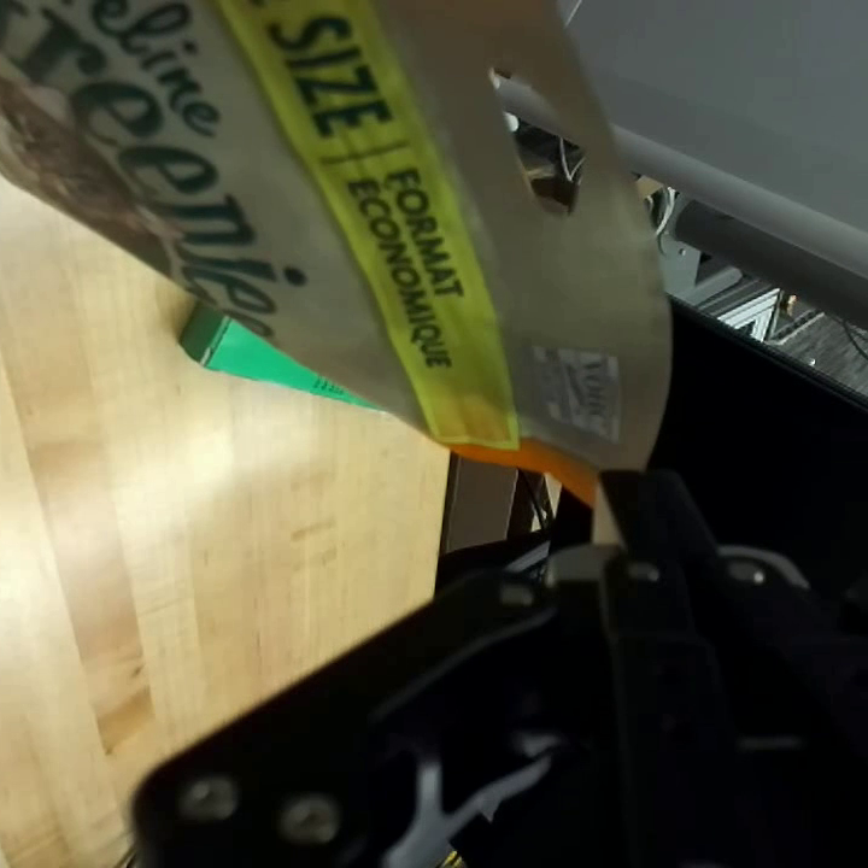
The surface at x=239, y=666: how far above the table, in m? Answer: 0.000 m
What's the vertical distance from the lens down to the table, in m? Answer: 0.276 m
